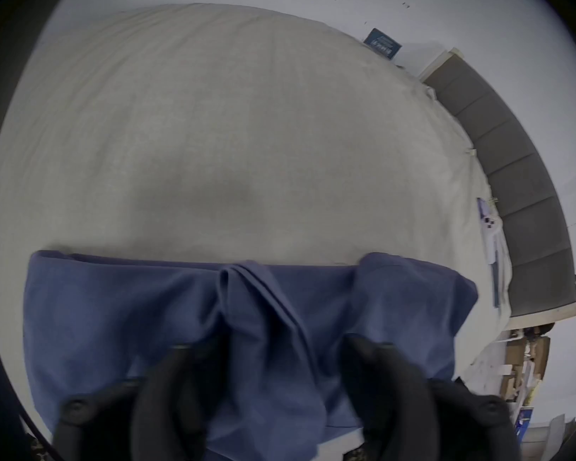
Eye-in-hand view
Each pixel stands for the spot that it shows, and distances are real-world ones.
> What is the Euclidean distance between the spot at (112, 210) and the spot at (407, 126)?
Roughly 0.477 m in a straight line.
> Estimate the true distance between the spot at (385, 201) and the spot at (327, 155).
Best guess: 0.089 m.
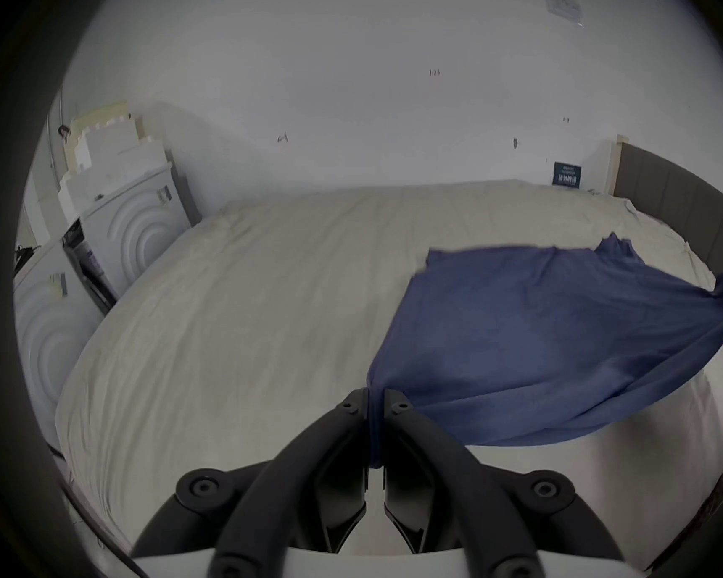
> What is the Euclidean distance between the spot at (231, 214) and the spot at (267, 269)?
Roughly 0.585 m in a straight line.
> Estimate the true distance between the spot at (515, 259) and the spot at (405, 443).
Best guess: 0.389 m.
